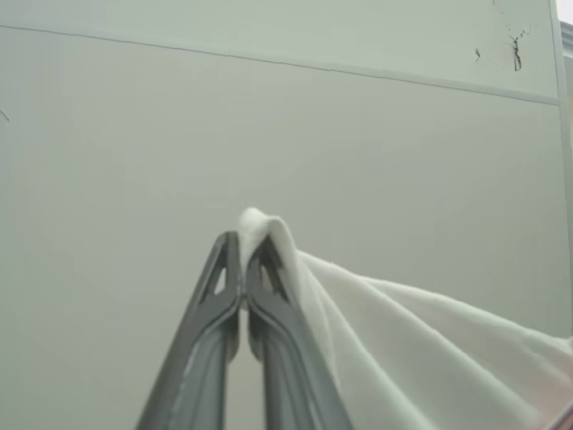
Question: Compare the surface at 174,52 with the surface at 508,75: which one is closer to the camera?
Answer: surface at 174,52

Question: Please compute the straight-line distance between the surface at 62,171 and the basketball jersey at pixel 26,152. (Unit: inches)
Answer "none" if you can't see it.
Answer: none

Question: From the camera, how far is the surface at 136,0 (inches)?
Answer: 22.6

